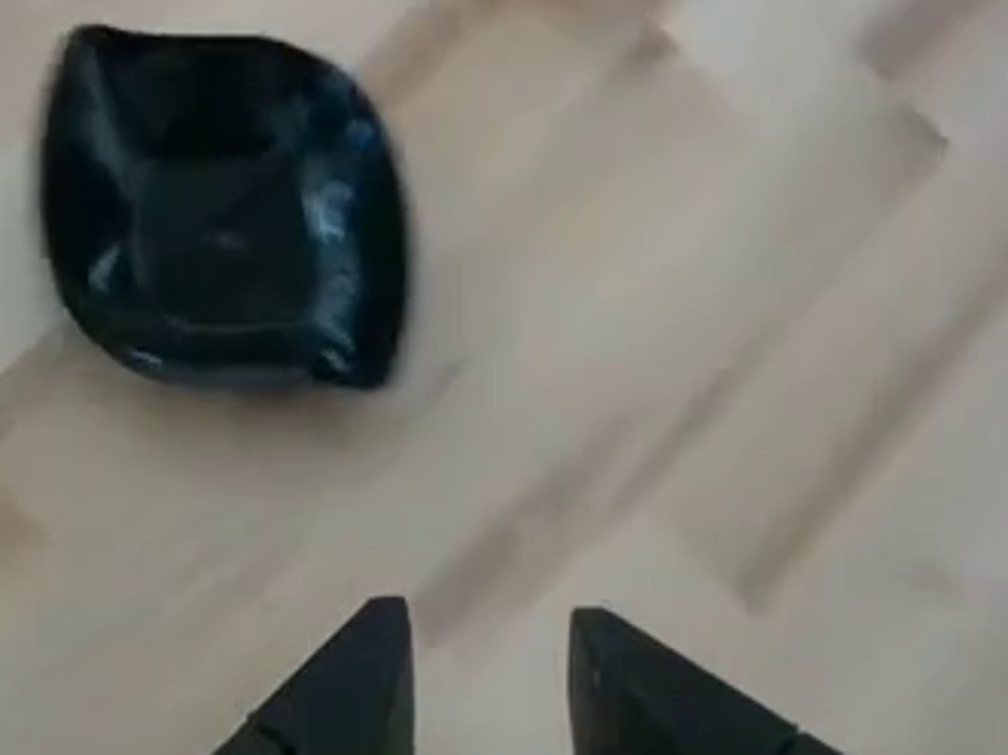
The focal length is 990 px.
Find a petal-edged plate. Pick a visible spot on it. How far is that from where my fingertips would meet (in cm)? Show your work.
Where the fingertips would meet: pixel (505, 647), depth ≈ 11.0 cm
Petal-edged plate: pixel (229, 248), depth ≈ 23.8 cm
Forward = object depth - fingertip depth = 23.8 - 11.0 = 12.8 cm
Right of the fingertips ≈ -5.4 cm
Down from the fingertips ≈ -7.4 cm
Straight-line distance = sqrt(forward^2 + right^2 + down^2) = sqrt(12.8^2 + (-5.4)^2 + (-7.4)^2) = 15.7 cm
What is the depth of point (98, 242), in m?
0.225
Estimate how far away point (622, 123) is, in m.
0.279
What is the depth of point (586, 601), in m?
0.248
